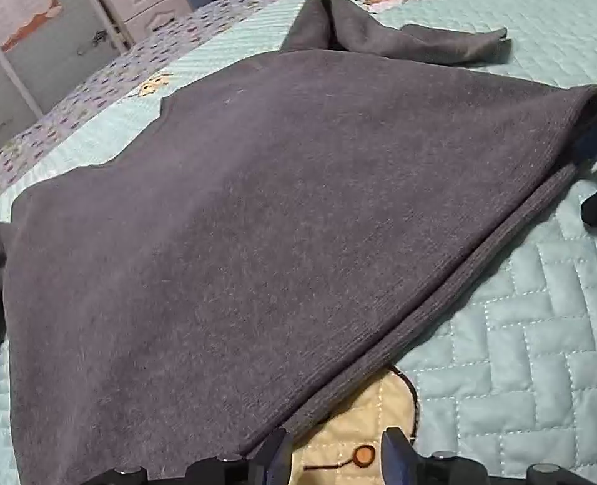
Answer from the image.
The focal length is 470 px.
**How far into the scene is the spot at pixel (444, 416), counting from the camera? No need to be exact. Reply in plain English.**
Around 16 centimeters.

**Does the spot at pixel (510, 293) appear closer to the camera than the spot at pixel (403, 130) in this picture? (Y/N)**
Y.

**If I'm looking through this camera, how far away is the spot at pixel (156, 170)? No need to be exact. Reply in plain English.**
Looks like 43 centimeters.

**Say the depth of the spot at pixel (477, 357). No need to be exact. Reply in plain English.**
17 centimeters or so.

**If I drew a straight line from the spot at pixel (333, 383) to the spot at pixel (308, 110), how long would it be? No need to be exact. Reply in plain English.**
Around 25 centimeters, point to point.

